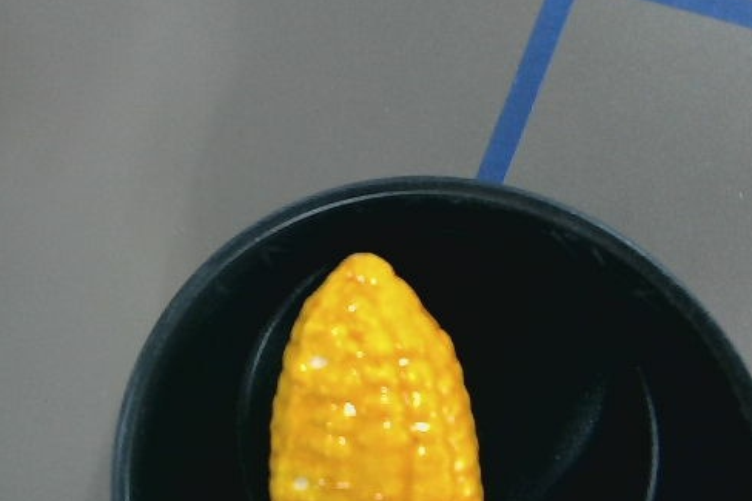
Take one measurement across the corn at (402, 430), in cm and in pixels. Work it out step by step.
Physical size ~ 5.3 cm
Opposite edges: (272, 432), (474, 429)
Size in the image = sqrt((474 - 272)**2 + (432 - 429)**2) = 202 px
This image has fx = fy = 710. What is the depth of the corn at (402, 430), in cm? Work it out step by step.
Distance = focal length * physical size / size in the image = 710 * 5.3 / 202 = 18.6 cm
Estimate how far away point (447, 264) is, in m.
0.26
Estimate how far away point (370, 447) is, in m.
0.18
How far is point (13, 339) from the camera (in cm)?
30.9
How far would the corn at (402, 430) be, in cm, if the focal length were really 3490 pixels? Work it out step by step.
Distance = focal length * physical size / size in the image = 3490 * 5.3 / 202 = 91.6 cm
